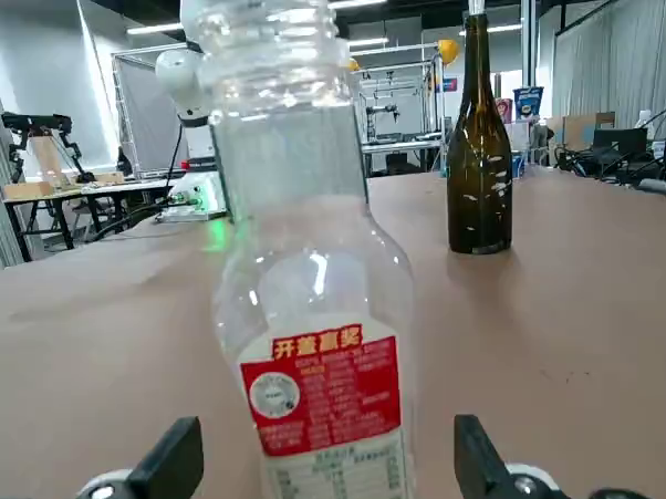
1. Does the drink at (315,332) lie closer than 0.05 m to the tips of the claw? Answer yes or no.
No
